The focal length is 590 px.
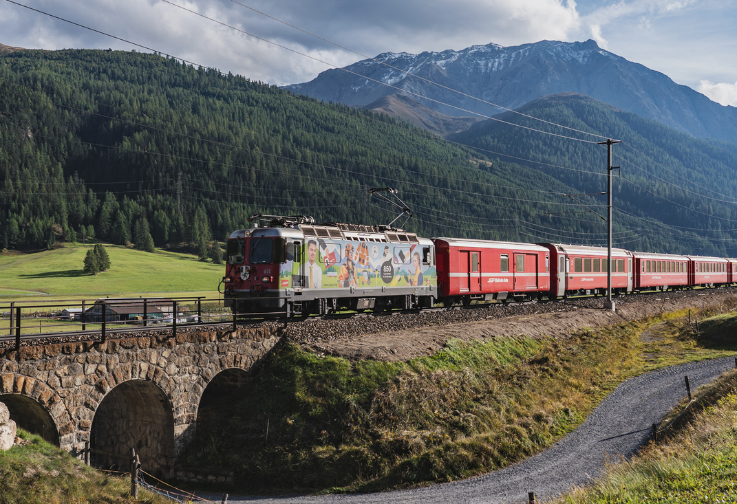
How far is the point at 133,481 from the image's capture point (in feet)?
50.4

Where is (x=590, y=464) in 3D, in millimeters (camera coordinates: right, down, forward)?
(7270, 6959, 18562)

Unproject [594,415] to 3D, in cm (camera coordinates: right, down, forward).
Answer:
(938, 682, 2357)

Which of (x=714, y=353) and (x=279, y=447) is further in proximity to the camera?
(x=714, y=353)

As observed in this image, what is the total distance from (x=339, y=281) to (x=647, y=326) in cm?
2649

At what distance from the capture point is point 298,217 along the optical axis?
2565 centimetres

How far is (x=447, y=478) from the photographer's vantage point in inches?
744

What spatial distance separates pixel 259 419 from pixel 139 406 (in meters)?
4.01

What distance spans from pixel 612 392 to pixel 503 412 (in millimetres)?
6912

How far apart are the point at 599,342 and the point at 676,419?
13.4 metres

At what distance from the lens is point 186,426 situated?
803 inches

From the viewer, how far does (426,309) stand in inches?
1257

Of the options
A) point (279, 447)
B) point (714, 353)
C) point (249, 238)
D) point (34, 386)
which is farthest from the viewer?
point (714, 353)

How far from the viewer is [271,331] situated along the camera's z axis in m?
22.9

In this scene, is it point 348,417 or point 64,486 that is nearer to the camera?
point 64,486

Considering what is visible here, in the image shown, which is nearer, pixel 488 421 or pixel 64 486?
pixel 64 486

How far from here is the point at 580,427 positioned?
22.5 m

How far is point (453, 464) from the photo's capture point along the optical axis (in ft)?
63.6

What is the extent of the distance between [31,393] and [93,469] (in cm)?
260

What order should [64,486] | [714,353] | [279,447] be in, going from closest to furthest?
[64,486], [279,447], [714,353]

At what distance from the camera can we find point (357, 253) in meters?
27.6

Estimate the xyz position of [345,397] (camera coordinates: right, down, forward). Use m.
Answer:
(-0.78, 5.17, 20.93)

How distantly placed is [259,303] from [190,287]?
54639mm
